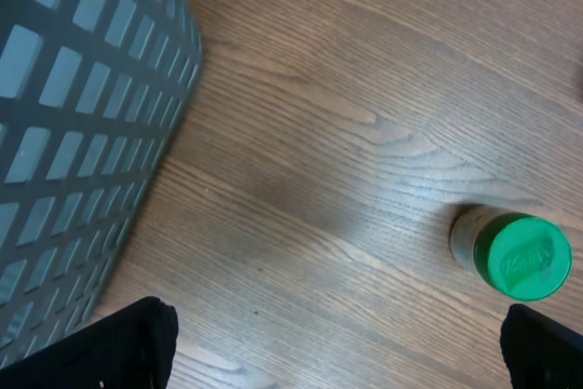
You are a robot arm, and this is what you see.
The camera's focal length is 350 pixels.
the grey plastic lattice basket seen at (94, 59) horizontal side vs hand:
Left
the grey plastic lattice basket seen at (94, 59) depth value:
166 mm
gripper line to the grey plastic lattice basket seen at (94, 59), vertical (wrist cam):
57 mm up
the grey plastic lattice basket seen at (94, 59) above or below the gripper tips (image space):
Above
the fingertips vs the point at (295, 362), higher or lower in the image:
Higher
